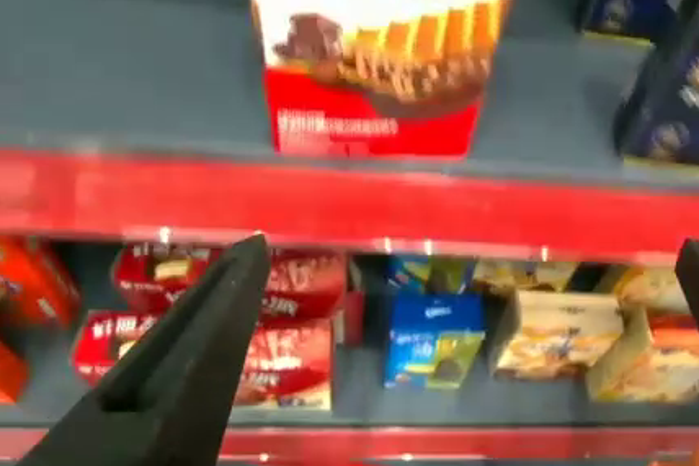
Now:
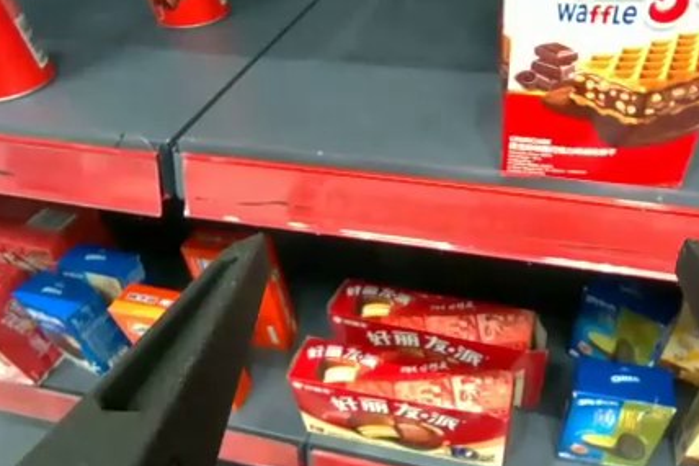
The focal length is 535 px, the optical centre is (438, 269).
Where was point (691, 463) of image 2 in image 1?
[502, 373]
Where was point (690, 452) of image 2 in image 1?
[500, 364]
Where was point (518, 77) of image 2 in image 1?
[276, 50]
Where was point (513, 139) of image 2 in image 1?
[282, 112]
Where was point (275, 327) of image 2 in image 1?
[47, 299]
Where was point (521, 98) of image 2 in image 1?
[284, 73]
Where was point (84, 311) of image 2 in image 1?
out of view
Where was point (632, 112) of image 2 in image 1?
[410, 90]
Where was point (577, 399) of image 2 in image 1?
[395, 338]
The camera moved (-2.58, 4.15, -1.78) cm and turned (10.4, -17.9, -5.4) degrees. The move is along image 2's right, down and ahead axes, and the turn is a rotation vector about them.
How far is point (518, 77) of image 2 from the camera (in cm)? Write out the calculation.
Match in image 1: (276, 50)
Lens distortion: small
With the camera's turn undone = (276, 50) rotated by (-10.4, 17.9, 5.4) degrees = (467, 158)
Parallax in y = 158 − 77 = 81 px
Pixels from centre = 158 − 269 = -111 px
Depth = (focal length × move down − pixels from centre × move ahead) / parallax = (535 × 4.15 − (-111) × (-1.78)) / 81 = (2220.25 − 197.58) / 81 = 2022.67 / 81 = 25.0 cm
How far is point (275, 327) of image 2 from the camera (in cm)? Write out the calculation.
Match in image 1: (47, 299)
Lens distortion: small
With the camera's turn undone = (47, 299) rotated by (-10.4, 17.9, 5.4) degrees = (252, 362)
Parallax in y = 362 − 327 = 35 px
Pixels from centre = 362 − 269 = 93 px
Depth = (focal length × move down − pixels from centre × move ahead) / parallax = (535 × 4.15 − 93 × (-1.78)) / 35 = (2220.25 − (-165.54)) / 35 = 2385.79 / 35 = 68.2 cm
